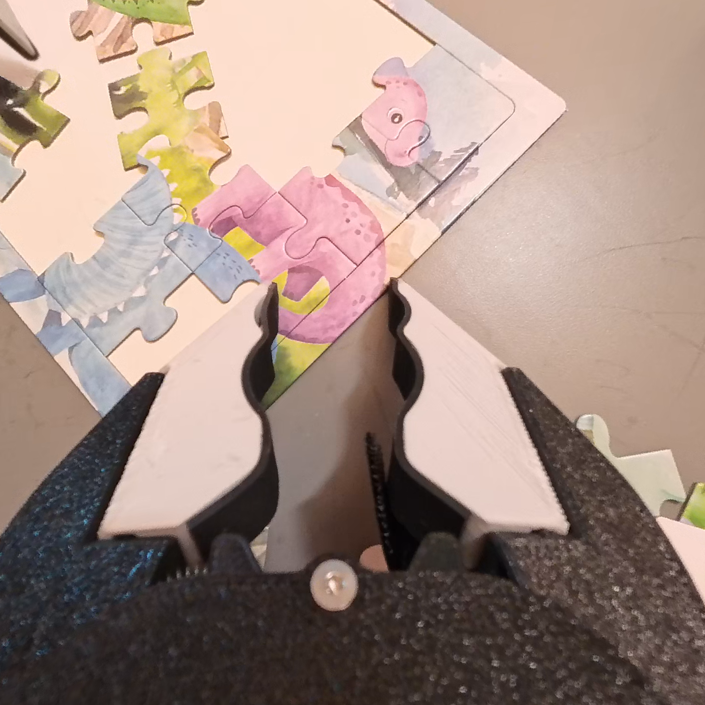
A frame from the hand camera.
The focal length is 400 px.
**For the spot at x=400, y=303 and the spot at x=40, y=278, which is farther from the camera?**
spot at x=40, y=278

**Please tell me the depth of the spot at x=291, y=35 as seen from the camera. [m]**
0.170

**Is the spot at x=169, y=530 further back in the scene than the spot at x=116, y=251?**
no

